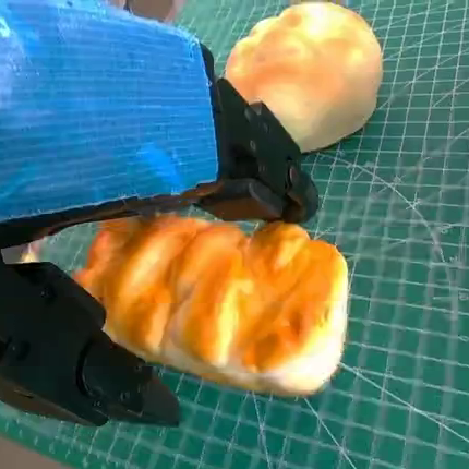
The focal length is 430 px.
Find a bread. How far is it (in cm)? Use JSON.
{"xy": [309, 60], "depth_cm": 18.6}
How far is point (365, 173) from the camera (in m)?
0.198
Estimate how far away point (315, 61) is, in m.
0.186
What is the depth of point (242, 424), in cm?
15.9
